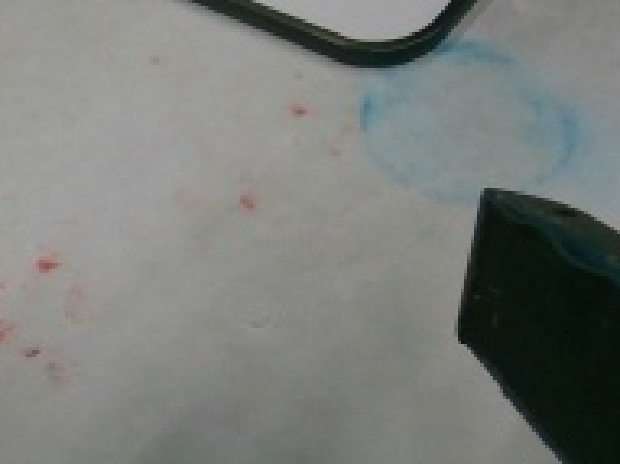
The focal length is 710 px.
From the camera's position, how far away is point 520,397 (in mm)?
97

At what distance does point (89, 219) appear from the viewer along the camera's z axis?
0.501 feet

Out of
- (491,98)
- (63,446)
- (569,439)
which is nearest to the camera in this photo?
(569,439)

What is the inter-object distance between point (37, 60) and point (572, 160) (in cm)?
13.3

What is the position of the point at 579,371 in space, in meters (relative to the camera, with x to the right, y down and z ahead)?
(0.030, 0.016, 0.088)

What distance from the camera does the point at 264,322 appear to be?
0.139m

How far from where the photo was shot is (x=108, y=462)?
0.398 feet

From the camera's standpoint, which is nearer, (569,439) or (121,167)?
(569,439)

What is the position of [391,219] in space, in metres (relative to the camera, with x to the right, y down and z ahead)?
(0.016, -0.002, 0.153)

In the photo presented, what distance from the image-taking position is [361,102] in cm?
17.3

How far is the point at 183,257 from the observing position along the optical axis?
14.7cm

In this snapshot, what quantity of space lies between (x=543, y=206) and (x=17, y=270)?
104mm

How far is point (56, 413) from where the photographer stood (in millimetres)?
126

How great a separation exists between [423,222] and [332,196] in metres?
0.020

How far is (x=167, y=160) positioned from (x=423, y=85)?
6.3cm

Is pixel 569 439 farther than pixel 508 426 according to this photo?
No

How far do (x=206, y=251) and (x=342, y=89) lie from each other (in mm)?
55

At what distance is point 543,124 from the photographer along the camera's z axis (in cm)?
16.9

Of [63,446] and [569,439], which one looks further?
[63,446]

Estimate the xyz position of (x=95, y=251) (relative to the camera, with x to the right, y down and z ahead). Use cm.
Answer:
(-4.6, 0.4, 14.8)

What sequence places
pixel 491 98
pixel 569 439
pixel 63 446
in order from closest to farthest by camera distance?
pixel 569 439 < pixel 63 446 < pixel 491 98

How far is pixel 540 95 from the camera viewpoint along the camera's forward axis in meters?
0.173
